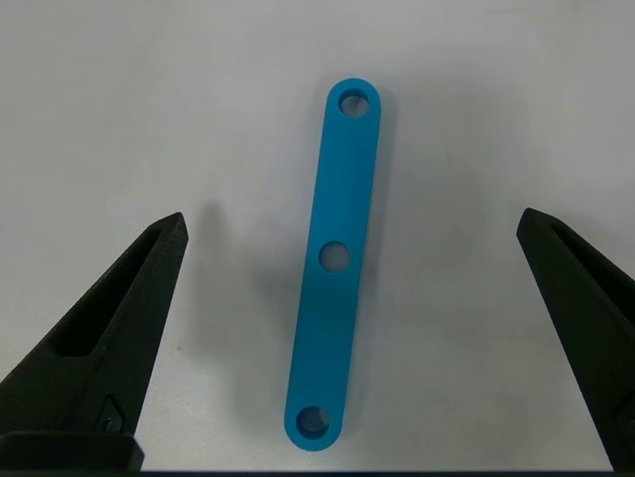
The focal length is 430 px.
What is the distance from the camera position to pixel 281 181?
0.485 feet

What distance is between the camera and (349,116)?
142 millimetres

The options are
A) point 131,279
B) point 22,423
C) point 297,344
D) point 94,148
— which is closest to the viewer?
point 22,423

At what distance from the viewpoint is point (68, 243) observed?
0.490 feet

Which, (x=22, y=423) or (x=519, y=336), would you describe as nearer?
(x=22, y=423)

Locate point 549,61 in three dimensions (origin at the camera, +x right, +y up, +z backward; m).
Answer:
(0.080, 0.061, -0.148)

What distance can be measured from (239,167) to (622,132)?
0.130 m

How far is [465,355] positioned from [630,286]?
0.057m

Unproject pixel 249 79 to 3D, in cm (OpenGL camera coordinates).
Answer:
(-2.4, 5.6, -15.3)

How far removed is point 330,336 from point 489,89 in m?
0.100

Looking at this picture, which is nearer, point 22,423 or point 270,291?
point 22,423

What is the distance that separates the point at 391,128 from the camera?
0.148 metres

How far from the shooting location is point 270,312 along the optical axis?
14.2 centimetres

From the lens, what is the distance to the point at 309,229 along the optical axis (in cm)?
13.8

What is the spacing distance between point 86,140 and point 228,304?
0.257 ft

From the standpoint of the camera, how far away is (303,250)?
0.473 ft

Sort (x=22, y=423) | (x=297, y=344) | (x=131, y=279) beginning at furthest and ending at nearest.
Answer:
(x=297, y=344) > (x=131, y=279) > (x=22, y=423)

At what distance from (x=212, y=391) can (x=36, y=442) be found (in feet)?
0.269

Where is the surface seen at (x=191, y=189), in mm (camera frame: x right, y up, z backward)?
(-44, 17, -149)

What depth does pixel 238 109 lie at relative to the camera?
5.99 inches

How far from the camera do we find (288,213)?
146 millimetres

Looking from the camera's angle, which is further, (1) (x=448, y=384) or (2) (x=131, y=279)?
(1) (x=448, y=384)

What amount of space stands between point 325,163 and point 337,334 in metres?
0.054
